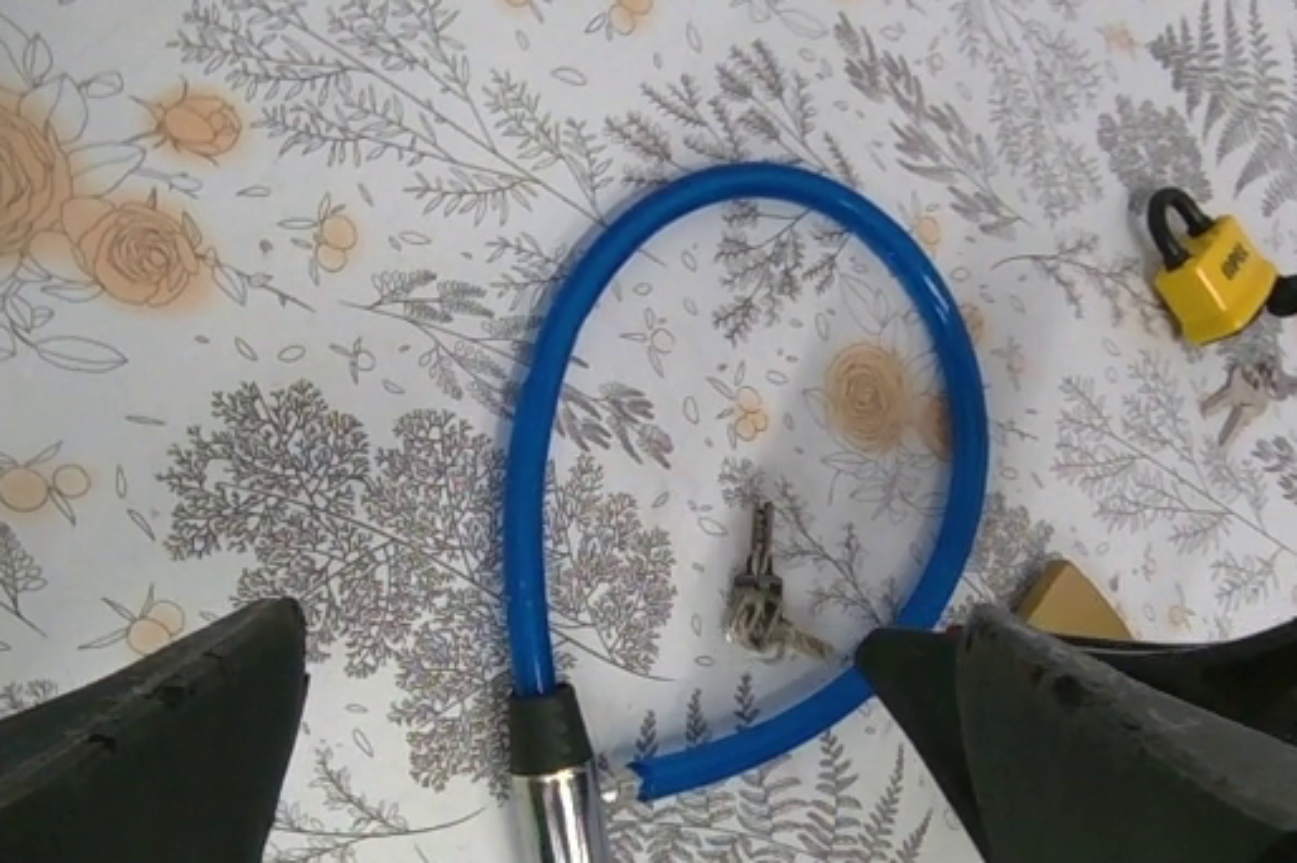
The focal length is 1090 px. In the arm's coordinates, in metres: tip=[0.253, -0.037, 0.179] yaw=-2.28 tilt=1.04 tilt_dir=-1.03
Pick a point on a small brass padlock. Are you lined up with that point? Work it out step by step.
Small brass padlock: pixel (1225, 286)
Going straight down, the gripper lands at: (337, 600)
Error right in the picture ≈ 0.349 m
Error up in the picture ≈ 0.127 m
Picture right, in the arm's axes = (cos(yaw), sin(yaw)) = (cos(-2.28), sin(-2.28)) = (-0.651, -0.759)
Picture up, in the arm's axes = (-sin(yaw), cos(yaw)) = (0.759, -0.651)
Move = error right * picture right + error up * picture up = 0.349 * (-0.651, -0.759) + 0.127 * (0.759, -0.651) = (-0.131, -0.348) m
Target = tip + move = (0.253, -0.037) + (-0.131, -0.348) = (0.122, -0.385) m
Length of the move = sqrt((-0.131)^2 + (-0.348)^2) = 0.372 m
Lined up (within 0.02 m)? 0.372 >= 0.02, so no
